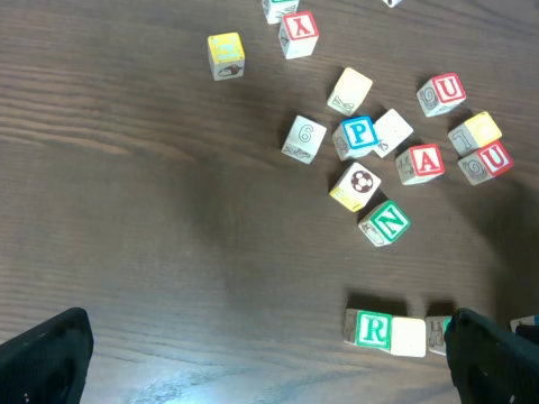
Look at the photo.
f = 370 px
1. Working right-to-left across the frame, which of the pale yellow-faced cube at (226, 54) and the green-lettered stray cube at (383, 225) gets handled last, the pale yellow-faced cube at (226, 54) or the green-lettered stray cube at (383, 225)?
The pale yellow-faced cube.
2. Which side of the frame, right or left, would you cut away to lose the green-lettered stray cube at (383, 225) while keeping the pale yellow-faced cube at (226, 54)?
Right.
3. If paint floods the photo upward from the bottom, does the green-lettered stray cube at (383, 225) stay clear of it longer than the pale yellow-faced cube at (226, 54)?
No.
